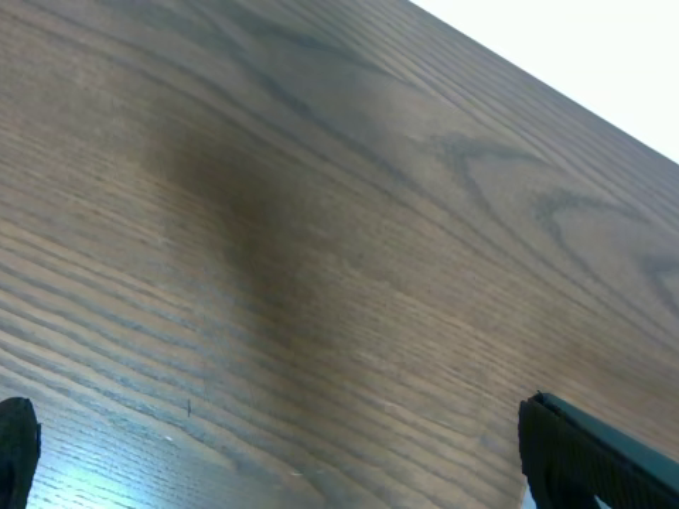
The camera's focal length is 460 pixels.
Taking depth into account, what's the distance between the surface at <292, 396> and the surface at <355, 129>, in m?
about 0.186 meters
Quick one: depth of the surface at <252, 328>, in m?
about 0.282 meters
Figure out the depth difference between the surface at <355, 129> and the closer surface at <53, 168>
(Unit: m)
about 0.072 meters
